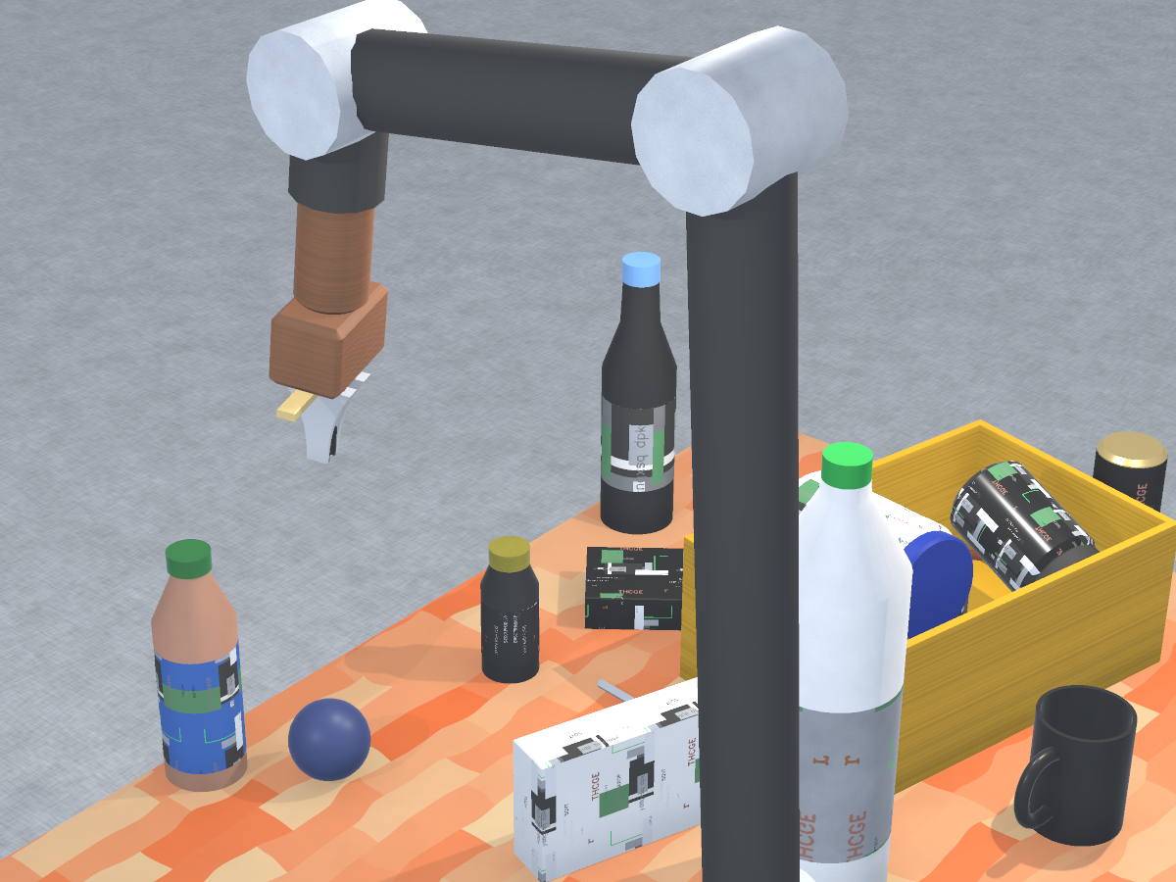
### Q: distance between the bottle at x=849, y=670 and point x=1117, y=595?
Approximately 0.36 m

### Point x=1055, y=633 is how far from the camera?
Approximately 1.69 m

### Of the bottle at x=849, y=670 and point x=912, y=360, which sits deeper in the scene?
Point x=912, y=360

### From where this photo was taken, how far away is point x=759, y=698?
Approximately 1.25 m

